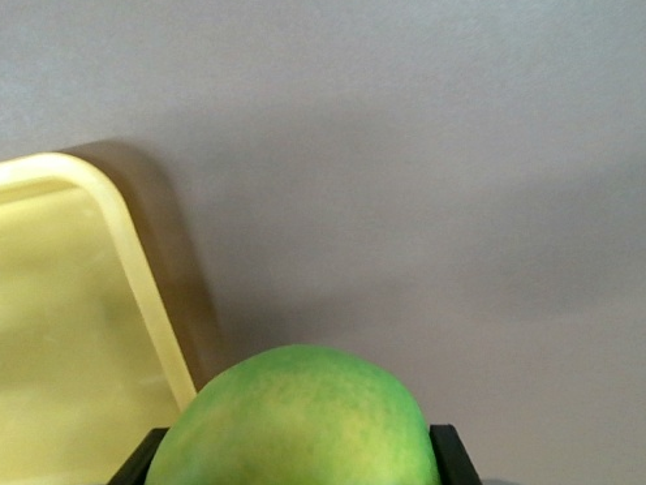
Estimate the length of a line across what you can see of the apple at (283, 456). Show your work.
Physical size ~ 6.8 cm
Edge pixels: (154, 456), (434, 456)
Size in the image = 434 - 154 = 280 px
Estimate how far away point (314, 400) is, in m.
0.117
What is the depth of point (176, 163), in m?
0.286
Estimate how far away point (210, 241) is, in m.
0.303
